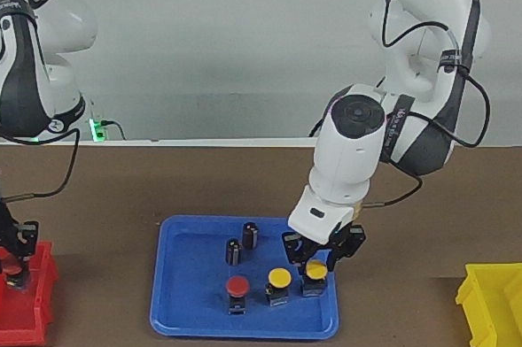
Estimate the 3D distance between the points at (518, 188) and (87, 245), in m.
0.924
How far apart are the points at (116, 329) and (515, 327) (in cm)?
71.6
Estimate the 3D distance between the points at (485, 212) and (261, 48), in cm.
95.6
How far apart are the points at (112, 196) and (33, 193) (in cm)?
16.8
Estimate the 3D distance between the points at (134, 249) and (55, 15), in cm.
48.6
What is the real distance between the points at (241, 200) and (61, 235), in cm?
37.4
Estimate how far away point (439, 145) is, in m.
0.737
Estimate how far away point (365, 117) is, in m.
0.687
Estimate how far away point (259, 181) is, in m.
1.182
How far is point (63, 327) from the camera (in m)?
0.970
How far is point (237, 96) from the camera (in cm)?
192.1
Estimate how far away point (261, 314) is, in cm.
99.1
